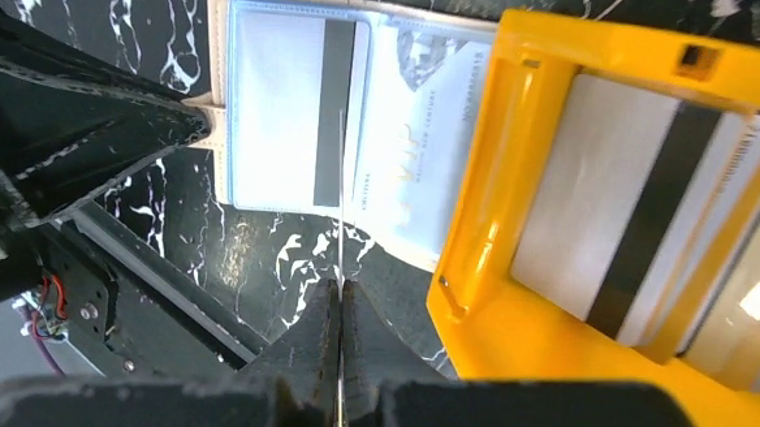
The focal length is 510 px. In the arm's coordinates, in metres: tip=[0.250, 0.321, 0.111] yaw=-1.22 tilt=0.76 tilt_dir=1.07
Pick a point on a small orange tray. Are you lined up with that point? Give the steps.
Small orange tray: at (480, 184)
Spot straight below the gripper: (442, 223)
Error right in the image ~ 0.020 m
Error up in the image ~ 0.022 m
Image right, in the arm's axes = (cos(yaw), sin(yaw)) = (cos(-1.22), sin(-1.22)) = (0.344, -0.939)
Image up, in the arm's axes = (-sin(yaw), cos(yaw)) = (0.939, 0.344)
Move = error right * image right + error up * image up = 0.020 * (0.344, -0.939) + 0.022 * (0.939, 0.344) = (0.028, -0.011) m
Goal = tip + move = (0.250, 0.321) + (0.028, -0.011) = (0.278, 0.310) m
Length of the move = sqrt(0.028**2 + (-0.011)**2) = 0.030 m
Lined up (within 0.02 m)? 0.030 >= 0.02, so no
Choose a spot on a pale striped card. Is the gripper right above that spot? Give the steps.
Pale striped card: at (285, 106)
Spot straight below the gripper: (442, 223)
Error right in the image ~ -0.075 m
Error up in the image ~ 0.045 m
Image right, in the arm's axes = (cos(yaw), sin(yaw)) = (cos(-1.22), sin(-1.22)) = (0.344, -0.939)
Image up, in the arm's axes = (-sin(yaw), cos(yaw)) = (0.939, 0.344)
Move = error right * image right + error up * image up = -0.075 * (0.344, -0.939) + 0.045 * (0.939, 0.344) = (0.016, 0.086) m
Goal = tip + move = (0.250, 0.321) + (0.016, 0.086) = (0.266, 0.407) m
Length of the move = sqrt(0.016**2 + 0.086**2) = 0.087 m
Lined up (within 0.02 m)? 0.087 >= 0.02, so no
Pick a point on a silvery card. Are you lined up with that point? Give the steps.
Silvery card: at (578, 223)
Spot straight below the gripper: (442, 223)
Error right in the image ~ 0.051 m
Error up in the image ~ 0.007 m
Image right, in the arm's axes = (cos(yaw), sin(yaw)) = (cos(-1.22), sin(-1.22)) = (0.344, -0.939)
Image up, in the arm's axes = (-sin(yaw), cos(yaw)) = (0.939, 0.344)
Move = error right * image right + error up * image up = 0.051 * (0.344, -0.939) + 0.007 * (0.939, 0.344) = (0.024, -0.045) m
Goal = tip + move = (0.250, 0.321) + (0.024, -0.045) = (0.274, 0.276) m
Length of the move = sqrt(0.024**2 + (-0.045)**2) = 0.051 m
Lined up (within 0.02 m)? 0.051 >= 0.02, so no
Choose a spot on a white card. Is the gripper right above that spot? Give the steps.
White card: at (409, 171)
Spot straight below the gripper: (442, 223)
Error right in the image ~ -0.017 m
Error up in the image ~ 0.019 m
Image right, in the arm's axes = (cos(yaw), sin(yaw)) = (cos(-1.22), sin(-1.22)) = (0.344, -0.939)
Image up, in the arm's axes = (-sin(yaw), cos(yaw)) = (0.939, 0.344)
Move = error right * image right + error up * image up = -0.017 * (0.344, -0.939) + 0.019 * (0.939, 0.344) = (0.012, 0.022) m
Goal = tip + move = (0.250, 0.321) + (0.012, 0.022) = (0.262, 0.343) m
Length of the move = sqrt(0.012**2 + 0.022**2) = 0.025 m
Lined up (within 0.02 m)? 0.025 >= 0.02, so no
